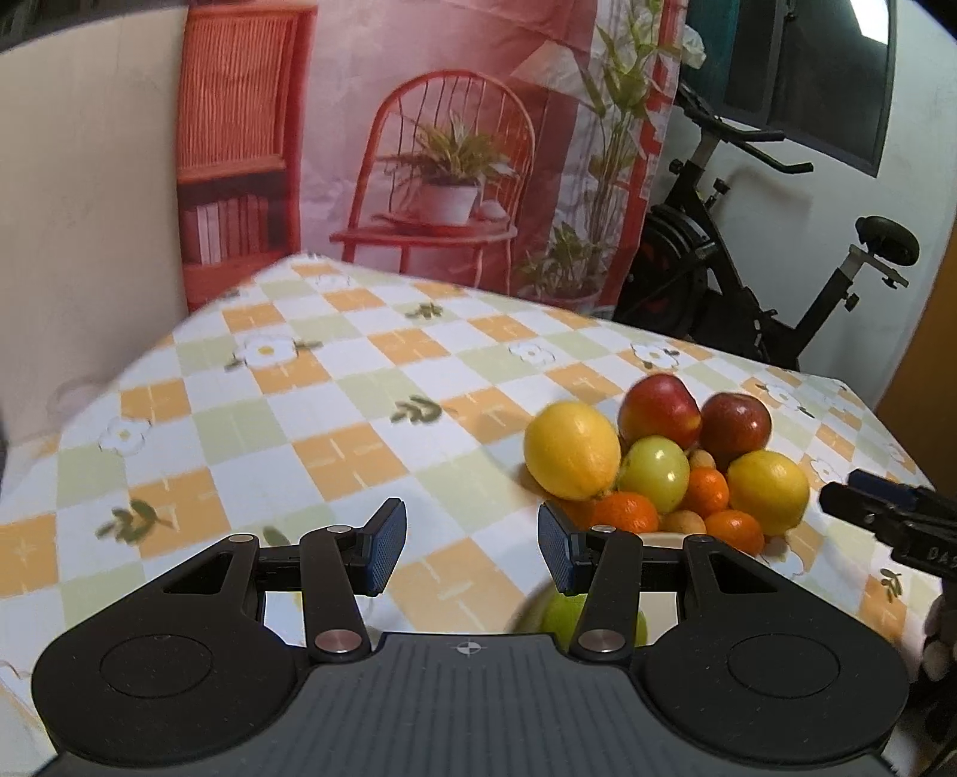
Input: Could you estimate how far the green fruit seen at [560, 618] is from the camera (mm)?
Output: About 154 millimeters from the camera.
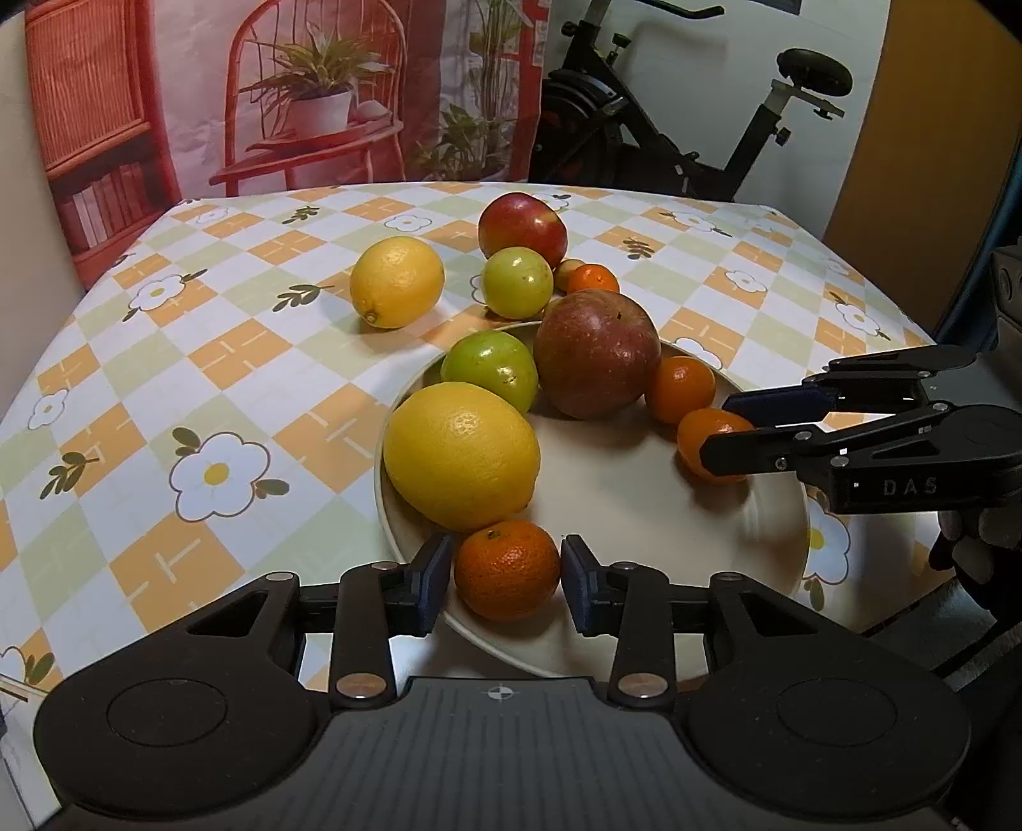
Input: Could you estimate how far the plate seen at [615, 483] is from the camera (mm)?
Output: About 218 millimeters from the camera.
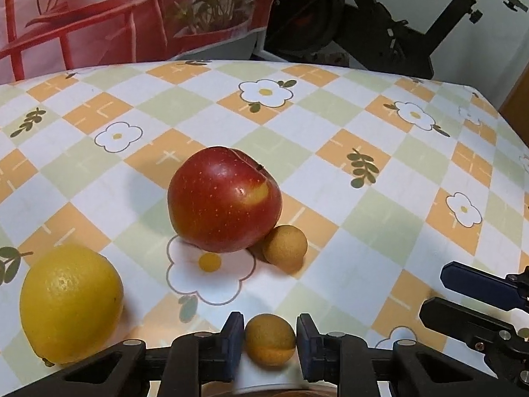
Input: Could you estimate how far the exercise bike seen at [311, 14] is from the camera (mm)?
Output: About 990 millimeters from the camera.
